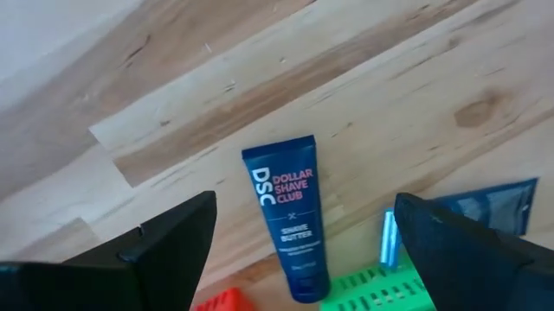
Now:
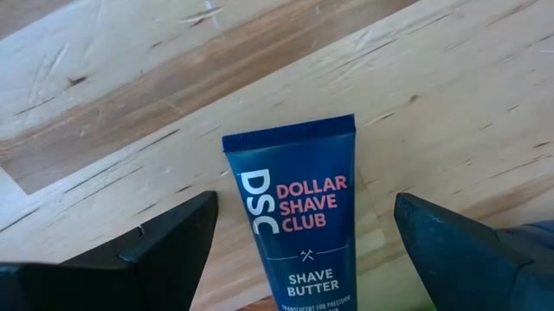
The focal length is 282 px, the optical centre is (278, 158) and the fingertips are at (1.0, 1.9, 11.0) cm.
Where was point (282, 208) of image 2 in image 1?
[276, 189]
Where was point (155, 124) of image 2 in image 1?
[205, 144]
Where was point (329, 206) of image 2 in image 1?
[303, 187]
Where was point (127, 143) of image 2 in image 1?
[190, 155]
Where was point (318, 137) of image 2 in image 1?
[295, 148]
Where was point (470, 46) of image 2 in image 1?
[378, 94]
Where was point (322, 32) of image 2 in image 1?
[295, 90]
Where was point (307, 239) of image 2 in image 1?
[292, 206]
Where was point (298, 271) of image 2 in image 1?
[287, 226]
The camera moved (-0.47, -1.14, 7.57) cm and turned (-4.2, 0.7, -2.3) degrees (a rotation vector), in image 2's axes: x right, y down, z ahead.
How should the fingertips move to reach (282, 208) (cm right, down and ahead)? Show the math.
Match in image 1: (276, 189)
Lens distortion: small
Without the rotation = (276, 189) rotated by (4.2, -0.7, 2.3) degrees = (272, 168)
Parallax in y = 168 − 208 = -40 px
Pixels from centre = 168 − 158 = 10 px
Depth = (focal length × move down − pixels from centre × move ahead) ÷ parallax = (282 × (-1.14) − 10 × 7.57) ÷ (-40) = (-321.48 − 75.7) ÷ (-40) = -397.18 ÷ (-40) = 9.9 cm
Right of the camera = (x − centre x) × depth ÷ focal length = (282 − 278) × 9.9 ÷ 282 = 0.1 cm
Down from the camera = (y − centre y) × depth ÷ focal length = (208 − 158) × 9.9 ÷ 282 = 1.8 cm
From the fingertips = (right, down, depth) − fingertips = (0.1, 1.8, 9.9) − (1.0, 1.9, 11.0) = (-0.9, -0.1, -1.1) cm
Would closing now pinch that exact spot? yes
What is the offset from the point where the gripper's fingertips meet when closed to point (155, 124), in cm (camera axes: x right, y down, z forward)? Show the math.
Match in image 1: (205, 144)
Lens distortion: small
Without the rotation = (205, 144) rotated by (4.2, -0.7, 2.3) degrees = (202, 120)
Parallax in x = 202 − 155 = 47 px
Pixels from centre = 202 − 278 = -76 px
Depth = (focal length × move right − pixels from centre × move ahead) ÷ parallax = (282 × (-0.47) − (-76) × 7.57) ÷ 47 = (-132.54 − (-575.32)) ÷ 47 = 442.78 ÷ 47 = 9.4 cm
Right of the camera = (x − centre x) × depth ÷ focal length = (155 − 278) × 9.4 ÷ 282 = -4.1 cm
Down from the camera = (y − centre y) × depth ÷ focal length = (124 − 158) × 9.4 ÷ 282 = -1.1 cm
From the fingertips = (right, down, depth) − fingertips = (-4.1, -1.1, 9.4) − (1.0, 1.9, 11.0) = (-5.1, -3.0, -1.6) cm
Would closing now pinch that exact spot? no
